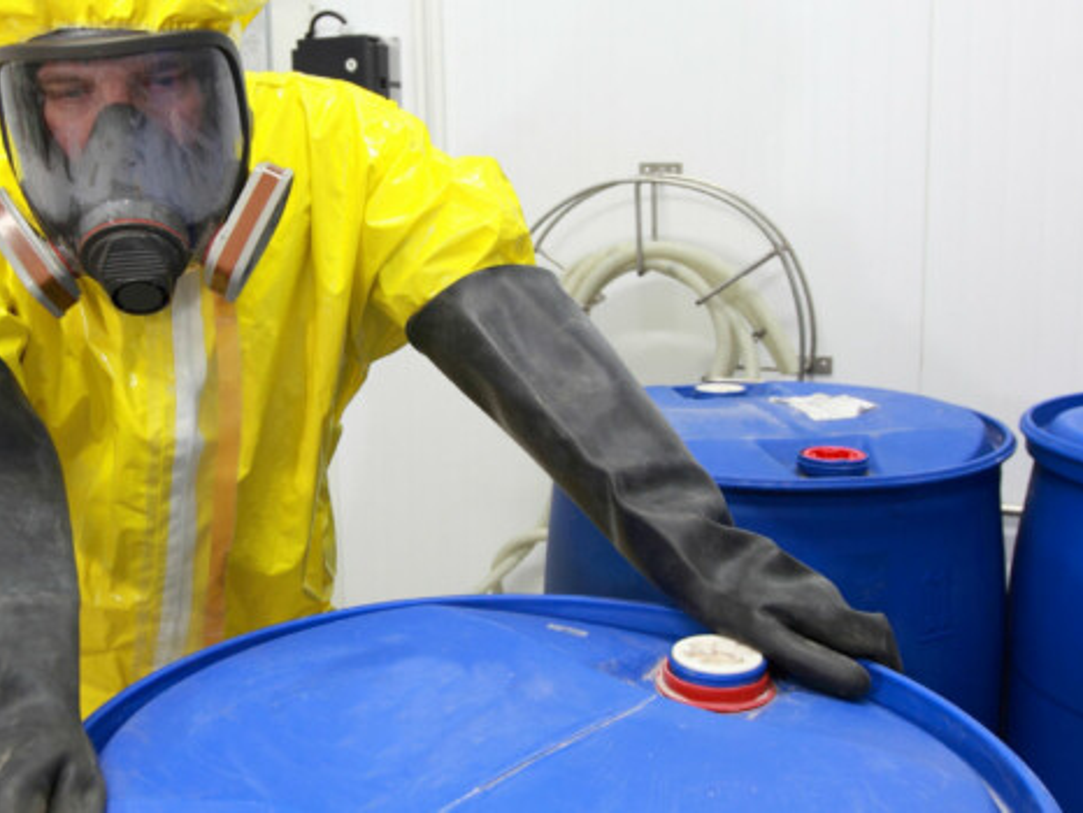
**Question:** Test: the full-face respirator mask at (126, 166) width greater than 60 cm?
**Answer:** No

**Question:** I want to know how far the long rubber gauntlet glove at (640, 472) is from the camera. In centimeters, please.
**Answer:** 120.0

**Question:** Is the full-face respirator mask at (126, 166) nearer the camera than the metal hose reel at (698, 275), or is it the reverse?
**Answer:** full-face respirator mask

